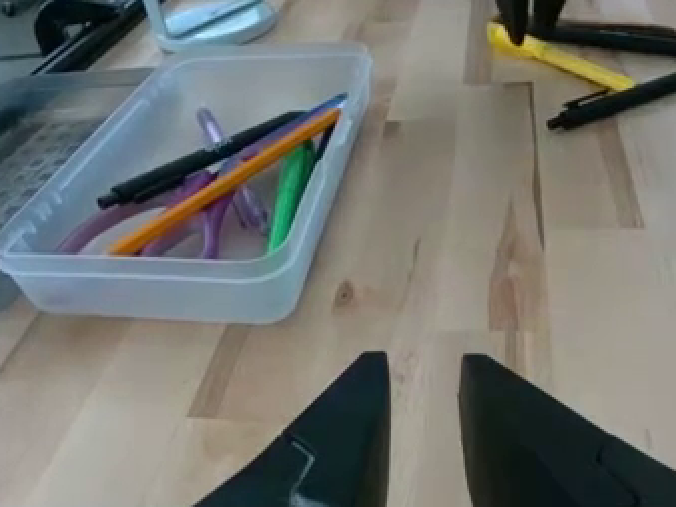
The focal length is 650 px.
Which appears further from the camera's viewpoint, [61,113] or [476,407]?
[61,113]

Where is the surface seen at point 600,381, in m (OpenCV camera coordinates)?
(0.092, 0.045, 0.222)

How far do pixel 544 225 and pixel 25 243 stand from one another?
0.763 ft

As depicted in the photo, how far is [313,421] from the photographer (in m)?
0.078

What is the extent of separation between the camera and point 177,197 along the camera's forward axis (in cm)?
32.2

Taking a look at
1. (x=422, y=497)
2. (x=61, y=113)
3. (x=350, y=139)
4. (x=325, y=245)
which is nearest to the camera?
(x=422, y=497)

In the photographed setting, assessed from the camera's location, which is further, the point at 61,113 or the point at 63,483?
the point at 61,113

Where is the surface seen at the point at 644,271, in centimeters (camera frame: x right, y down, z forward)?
(12.5, 0.7, 26.0)

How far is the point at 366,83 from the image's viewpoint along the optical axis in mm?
380

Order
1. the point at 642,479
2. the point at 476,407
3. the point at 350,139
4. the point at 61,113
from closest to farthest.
the point at 642,479 → the point at 476,407 → the point at 350,139 → the point at 61,113

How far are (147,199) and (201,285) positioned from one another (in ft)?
0.285

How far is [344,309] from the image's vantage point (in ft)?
0.895

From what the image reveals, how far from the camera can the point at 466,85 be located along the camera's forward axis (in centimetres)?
41.4

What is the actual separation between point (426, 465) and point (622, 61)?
316 millimetres

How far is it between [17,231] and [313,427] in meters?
0.257

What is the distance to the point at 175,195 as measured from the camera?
32.5 cm

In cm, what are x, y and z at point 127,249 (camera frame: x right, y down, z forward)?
(-9.0, -0.2, 28.3)

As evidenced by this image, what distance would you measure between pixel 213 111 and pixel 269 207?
0.380ft

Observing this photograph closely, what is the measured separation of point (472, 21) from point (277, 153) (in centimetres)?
24.3

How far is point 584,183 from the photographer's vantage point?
31.3 cm

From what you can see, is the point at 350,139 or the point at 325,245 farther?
the point at 350,139

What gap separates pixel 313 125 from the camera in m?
0.357

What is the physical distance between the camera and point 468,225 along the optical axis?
0.303 meters
